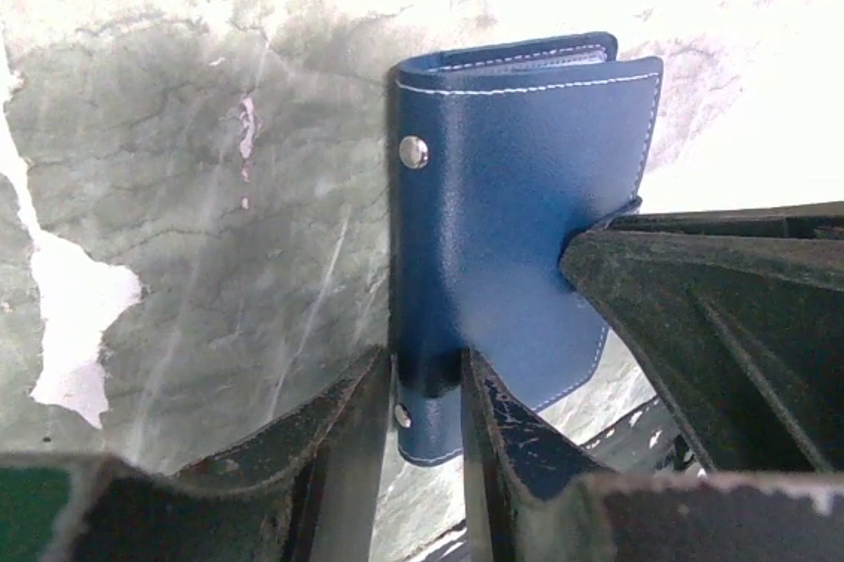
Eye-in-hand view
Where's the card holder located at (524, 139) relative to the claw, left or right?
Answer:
right
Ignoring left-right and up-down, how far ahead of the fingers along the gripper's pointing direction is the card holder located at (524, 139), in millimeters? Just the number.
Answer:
25
